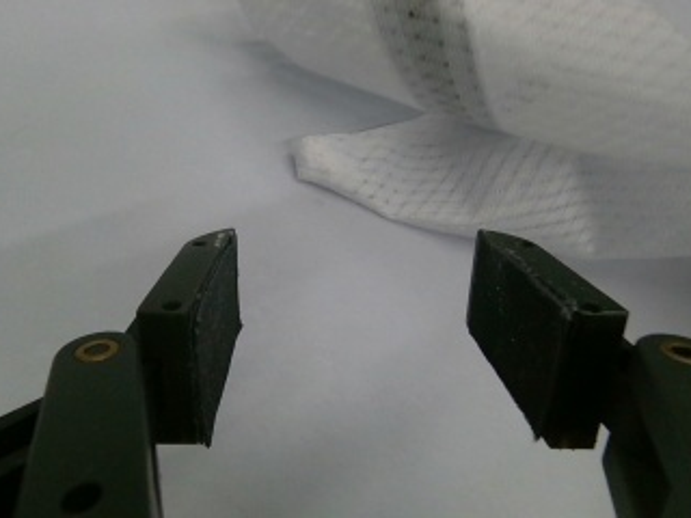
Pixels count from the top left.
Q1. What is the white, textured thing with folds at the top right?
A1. A piece of thin, fabric-like material

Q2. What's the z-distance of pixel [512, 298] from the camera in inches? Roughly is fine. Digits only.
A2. 4

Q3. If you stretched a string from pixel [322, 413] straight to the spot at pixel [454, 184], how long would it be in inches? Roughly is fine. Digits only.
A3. 4

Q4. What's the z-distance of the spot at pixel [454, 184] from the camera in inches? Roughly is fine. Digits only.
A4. 8

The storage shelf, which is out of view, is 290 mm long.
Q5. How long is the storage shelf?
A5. The storage shelf is 290 mm long.

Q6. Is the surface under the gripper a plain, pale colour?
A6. Yes, the surface is plain and pale.

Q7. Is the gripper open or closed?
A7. The gripper is open.

